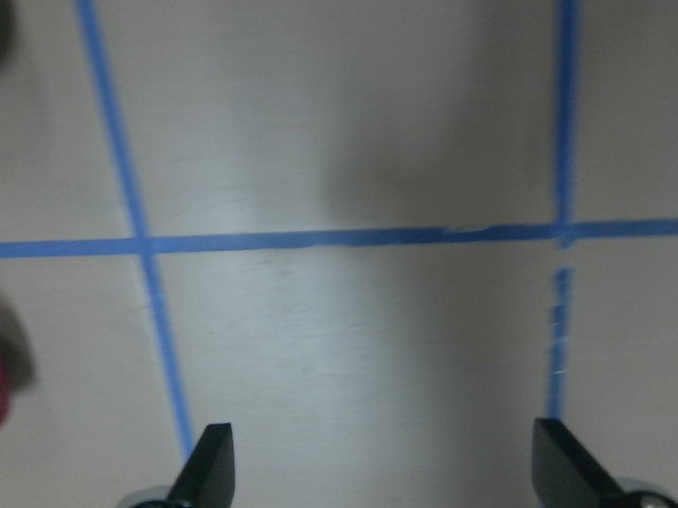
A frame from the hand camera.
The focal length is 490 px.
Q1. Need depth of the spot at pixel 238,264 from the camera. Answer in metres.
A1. 0.286

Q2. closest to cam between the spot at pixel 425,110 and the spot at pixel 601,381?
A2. spot at pixel 425,110

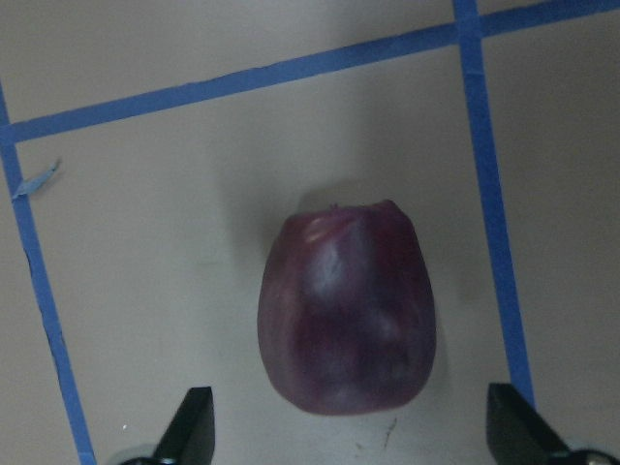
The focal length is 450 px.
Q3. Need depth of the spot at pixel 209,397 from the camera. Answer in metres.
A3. 0.141

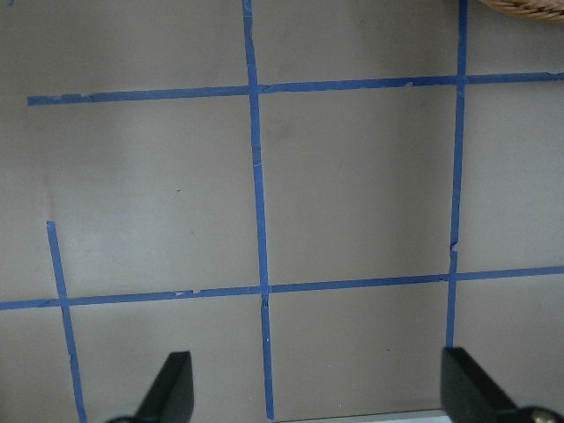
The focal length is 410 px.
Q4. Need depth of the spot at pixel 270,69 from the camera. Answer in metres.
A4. 0.453

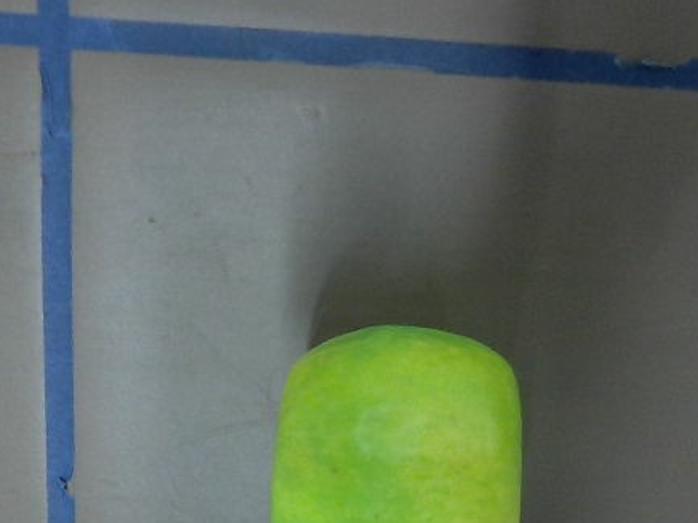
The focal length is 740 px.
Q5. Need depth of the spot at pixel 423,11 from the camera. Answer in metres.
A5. 0.229

